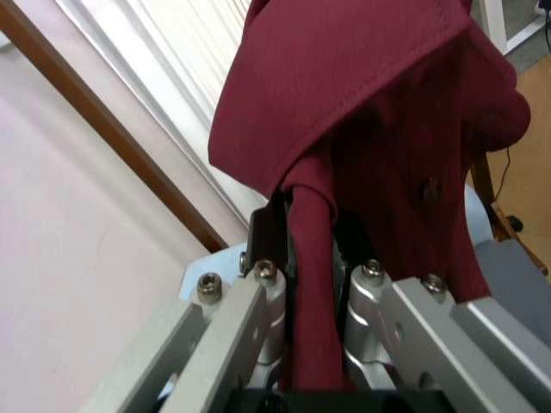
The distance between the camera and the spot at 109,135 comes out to 72.1 cm.
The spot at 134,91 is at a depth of 115.7 cm.
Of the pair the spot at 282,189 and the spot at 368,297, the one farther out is the spot at 282,189.
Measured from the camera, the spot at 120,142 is 73.8 cm away.
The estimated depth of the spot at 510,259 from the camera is 50.4 cm.
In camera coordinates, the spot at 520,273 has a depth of 48.3 cm.
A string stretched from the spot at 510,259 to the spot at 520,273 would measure 2.5 cm.
